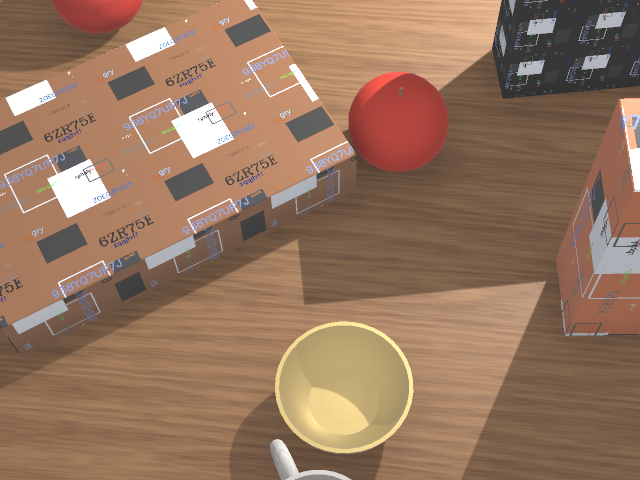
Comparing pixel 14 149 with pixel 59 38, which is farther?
pixel 59 38

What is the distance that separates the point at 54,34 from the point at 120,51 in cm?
11.3

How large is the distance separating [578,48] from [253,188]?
11.46 inches

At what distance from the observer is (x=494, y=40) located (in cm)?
96.4

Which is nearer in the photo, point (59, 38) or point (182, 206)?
point (182, 206)

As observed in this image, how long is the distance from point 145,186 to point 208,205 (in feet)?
0.173

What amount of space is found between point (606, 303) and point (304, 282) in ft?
0.769

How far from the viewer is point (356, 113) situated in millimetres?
880

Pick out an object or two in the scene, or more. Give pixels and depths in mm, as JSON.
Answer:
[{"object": "bowl", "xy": [344, 387], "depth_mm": 833}]

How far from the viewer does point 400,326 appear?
860 mm

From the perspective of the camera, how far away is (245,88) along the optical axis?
0.896m

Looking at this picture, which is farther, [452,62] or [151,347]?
[452,62]

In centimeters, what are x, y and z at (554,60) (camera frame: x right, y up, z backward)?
(19.4, 14.8, -91.1)

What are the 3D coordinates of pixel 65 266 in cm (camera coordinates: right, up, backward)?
(-19.1, -2.0, -82.5)

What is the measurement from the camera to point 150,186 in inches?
33.68

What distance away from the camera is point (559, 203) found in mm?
907

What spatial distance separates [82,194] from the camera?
853 mm

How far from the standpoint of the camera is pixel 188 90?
896 millimetres
